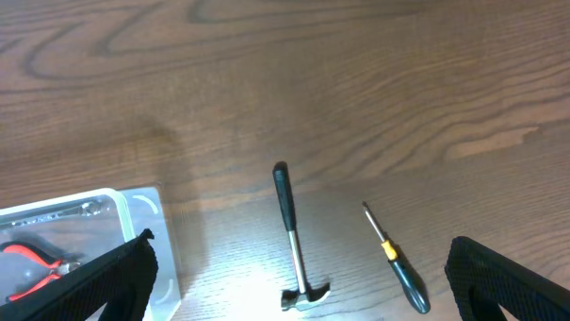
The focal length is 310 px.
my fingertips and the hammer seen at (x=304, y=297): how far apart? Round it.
Roughly 13 inches.
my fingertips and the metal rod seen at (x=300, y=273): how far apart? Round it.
Roughly 13 inches.
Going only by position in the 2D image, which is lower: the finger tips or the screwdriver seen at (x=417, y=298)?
The screwdriver seen at (x=417, y=298).
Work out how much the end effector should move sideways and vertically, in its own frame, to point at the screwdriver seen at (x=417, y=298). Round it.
Right 6 inches; down 10 inches.
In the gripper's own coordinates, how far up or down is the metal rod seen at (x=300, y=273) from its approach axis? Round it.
Down 9 inches.
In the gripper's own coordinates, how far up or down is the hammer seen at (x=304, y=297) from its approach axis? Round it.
Down 10 inches.
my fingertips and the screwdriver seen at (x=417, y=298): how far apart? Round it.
Roughly 14 inches.
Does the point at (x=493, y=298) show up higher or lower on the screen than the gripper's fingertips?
Lower.
